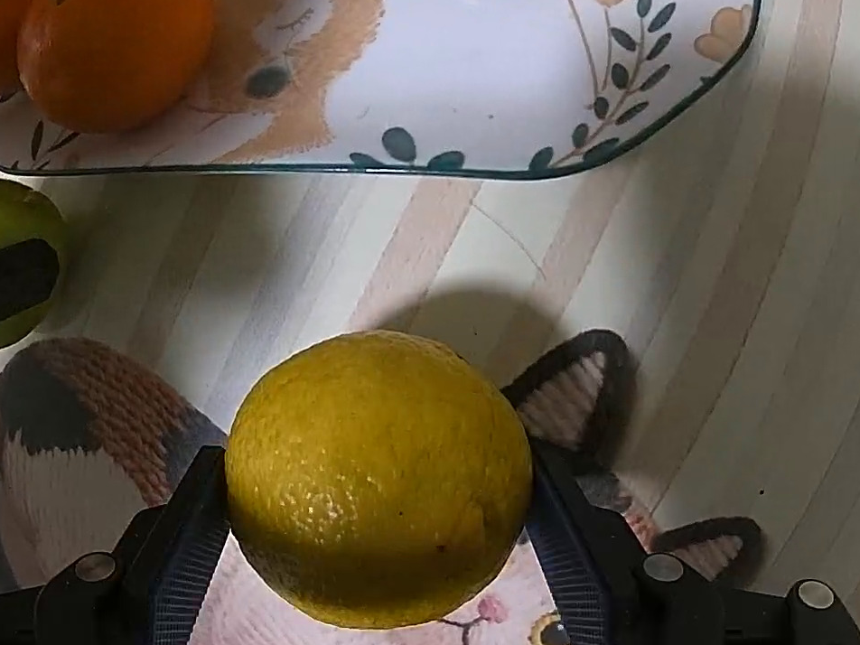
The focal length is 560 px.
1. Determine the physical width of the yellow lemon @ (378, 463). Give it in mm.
Approximately 55 mm
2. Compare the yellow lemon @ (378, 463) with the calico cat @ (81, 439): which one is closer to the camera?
The yellow lemon
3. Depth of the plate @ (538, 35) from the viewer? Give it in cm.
Approximately 13.0 cm
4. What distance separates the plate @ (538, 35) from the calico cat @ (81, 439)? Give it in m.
Approximately 0.195 m
